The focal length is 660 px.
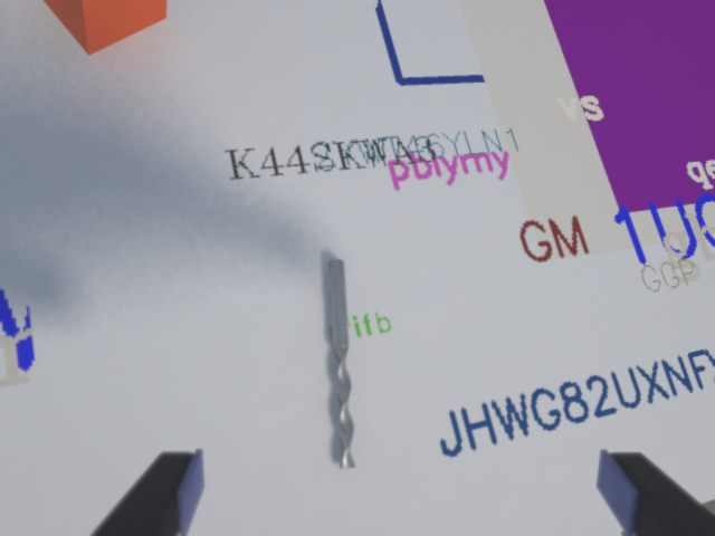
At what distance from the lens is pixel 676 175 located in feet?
0.810

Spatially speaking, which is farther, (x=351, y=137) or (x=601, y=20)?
(x=601, y=20)

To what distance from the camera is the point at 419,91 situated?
0.733 feet

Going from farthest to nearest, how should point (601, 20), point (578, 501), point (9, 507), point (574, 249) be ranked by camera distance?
point (601, 20) → point (574, 249) → point (578, 501) → point (9, 507)

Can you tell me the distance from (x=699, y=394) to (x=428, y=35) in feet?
0.504

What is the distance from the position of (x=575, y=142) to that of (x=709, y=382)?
3.71 inches

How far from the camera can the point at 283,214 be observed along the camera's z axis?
0.636 ft

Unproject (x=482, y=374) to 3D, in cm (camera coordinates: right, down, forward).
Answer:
(3.7, 3.2, 19.7)

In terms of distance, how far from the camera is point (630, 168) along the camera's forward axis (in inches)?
9.50

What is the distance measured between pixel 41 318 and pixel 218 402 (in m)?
0.049

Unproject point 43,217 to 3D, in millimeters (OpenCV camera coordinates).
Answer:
(-83, -13, 173)

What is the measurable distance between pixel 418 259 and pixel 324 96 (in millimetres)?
61

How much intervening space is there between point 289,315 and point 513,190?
9.0cm

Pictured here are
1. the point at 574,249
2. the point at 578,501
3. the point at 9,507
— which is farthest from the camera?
the point at 574,249

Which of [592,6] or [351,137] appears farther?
[592,6]

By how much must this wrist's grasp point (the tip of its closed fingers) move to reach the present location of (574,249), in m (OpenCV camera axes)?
(0.065, -0.043, 0.102)

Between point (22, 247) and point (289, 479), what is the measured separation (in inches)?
3.60

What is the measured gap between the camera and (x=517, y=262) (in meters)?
0.213

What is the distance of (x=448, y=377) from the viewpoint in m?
0.193

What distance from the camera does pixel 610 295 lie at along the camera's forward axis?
0.220 m

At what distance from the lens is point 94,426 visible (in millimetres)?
161

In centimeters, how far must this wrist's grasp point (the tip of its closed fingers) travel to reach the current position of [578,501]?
9.8

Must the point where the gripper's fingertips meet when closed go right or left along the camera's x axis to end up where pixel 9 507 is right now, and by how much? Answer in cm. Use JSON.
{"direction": "left", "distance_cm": 8.8}

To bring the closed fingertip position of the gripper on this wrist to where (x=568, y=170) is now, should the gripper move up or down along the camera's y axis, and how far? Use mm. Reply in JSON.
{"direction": "up", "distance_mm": 71}

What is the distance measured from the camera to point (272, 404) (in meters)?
0.175

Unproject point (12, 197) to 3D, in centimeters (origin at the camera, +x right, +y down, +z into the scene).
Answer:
(-9.0, -1.9, 17.2)
